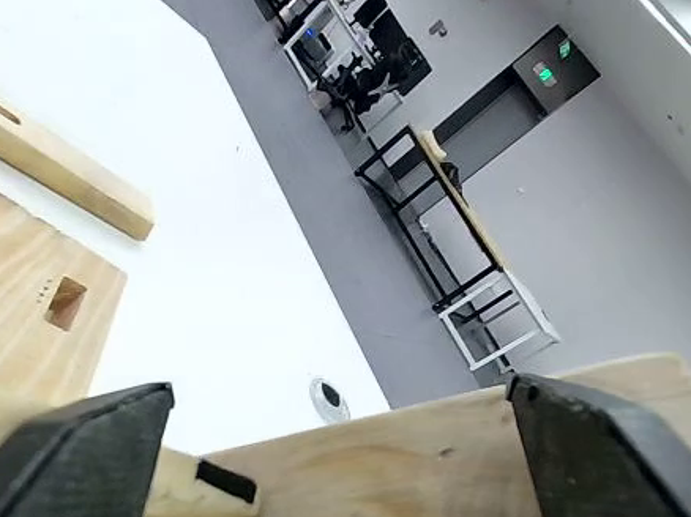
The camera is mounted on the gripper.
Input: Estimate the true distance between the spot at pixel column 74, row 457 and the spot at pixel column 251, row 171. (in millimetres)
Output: 525 millimetres
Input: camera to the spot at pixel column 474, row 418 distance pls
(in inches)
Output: 4.2 inches
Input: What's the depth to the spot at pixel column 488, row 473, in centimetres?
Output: 9.4 centimetres
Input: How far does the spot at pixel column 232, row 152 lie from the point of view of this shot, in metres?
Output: 0.561 metres
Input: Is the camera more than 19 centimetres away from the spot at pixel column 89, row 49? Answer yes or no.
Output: Yes
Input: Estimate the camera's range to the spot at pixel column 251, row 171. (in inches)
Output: 22.5 inches
